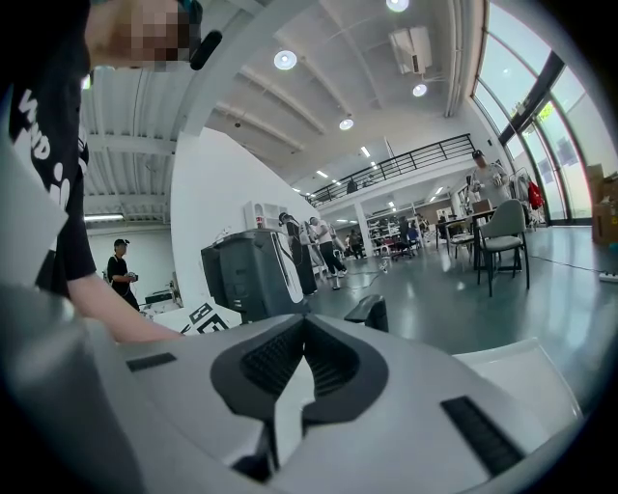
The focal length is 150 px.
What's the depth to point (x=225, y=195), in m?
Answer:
2.28
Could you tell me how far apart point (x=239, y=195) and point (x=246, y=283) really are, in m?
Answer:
2.05
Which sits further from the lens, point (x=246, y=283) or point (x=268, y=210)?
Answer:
point (x=268, y=210)
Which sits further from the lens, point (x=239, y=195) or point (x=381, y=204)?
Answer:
point (x=381, y=204)
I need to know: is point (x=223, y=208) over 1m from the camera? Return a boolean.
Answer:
true
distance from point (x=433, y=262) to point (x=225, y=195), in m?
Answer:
4.08
